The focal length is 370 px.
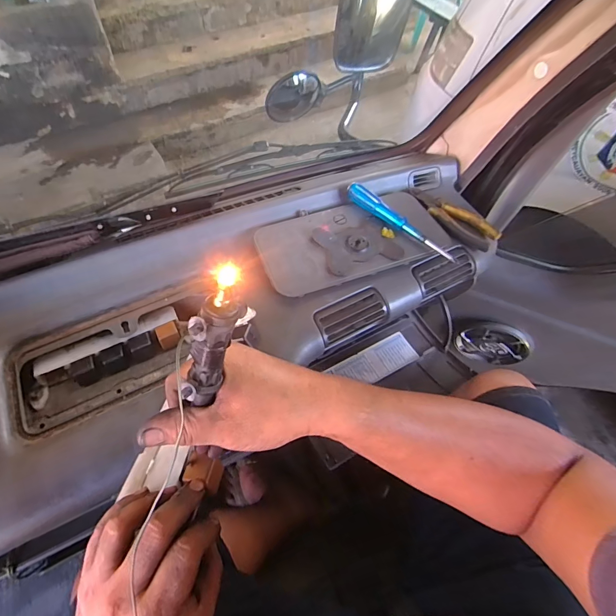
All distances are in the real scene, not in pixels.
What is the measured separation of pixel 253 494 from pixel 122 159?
2.12 m

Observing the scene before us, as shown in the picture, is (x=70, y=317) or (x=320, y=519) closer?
(x=70, y=317)

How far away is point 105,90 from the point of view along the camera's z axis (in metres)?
2.20

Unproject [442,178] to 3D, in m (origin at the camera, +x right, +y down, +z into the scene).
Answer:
(0.238, -0.236, 0.668)

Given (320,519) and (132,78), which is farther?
(132,78)

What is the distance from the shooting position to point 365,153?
0.72 metres

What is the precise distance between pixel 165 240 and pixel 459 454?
0.47 meters

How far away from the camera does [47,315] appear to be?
471 millimetres

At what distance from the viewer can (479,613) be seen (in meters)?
0.48

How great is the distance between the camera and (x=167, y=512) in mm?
278

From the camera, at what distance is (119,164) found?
2.12 metres

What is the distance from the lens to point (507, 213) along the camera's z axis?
73.6cm

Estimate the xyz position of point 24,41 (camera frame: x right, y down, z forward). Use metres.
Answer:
(-1.552, -1.466, 1.736)

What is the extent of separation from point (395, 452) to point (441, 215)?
0.41 m

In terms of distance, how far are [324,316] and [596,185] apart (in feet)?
4.50

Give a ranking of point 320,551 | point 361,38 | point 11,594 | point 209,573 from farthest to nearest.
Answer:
point 361,38 → point 11,594 → point 320,551 → point 209,573

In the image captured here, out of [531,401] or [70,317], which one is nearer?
[70,317]

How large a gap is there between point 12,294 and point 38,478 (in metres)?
0.25

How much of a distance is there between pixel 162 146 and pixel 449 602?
259.0cm

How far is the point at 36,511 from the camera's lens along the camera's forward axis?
1.181 feet

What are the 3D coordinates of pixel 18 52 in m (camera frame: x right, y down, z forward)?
(-1.604, -1.422, 1.760)

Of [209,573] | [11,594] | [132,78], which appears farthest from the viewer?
[132,78]

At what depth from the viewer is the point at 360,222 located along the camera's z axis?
57.7cm
